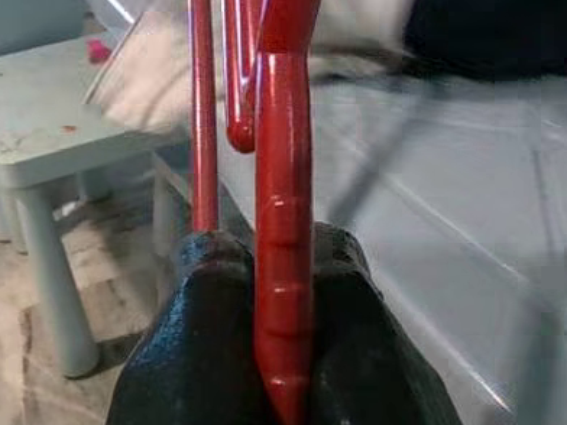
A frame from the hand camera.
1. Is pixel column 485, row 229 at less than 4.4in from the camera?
no
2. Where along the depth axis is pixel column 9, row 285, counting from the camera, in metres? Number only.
1.308
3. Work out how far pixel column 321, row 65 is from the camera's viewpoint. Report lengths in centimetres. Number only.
29.5
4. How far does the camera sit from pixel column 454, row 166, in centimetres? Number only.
22.0
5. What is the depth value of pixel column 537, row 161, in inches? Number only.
8.7
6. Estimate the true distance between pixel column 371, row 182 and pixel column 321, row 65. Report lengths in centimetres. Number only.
10.3
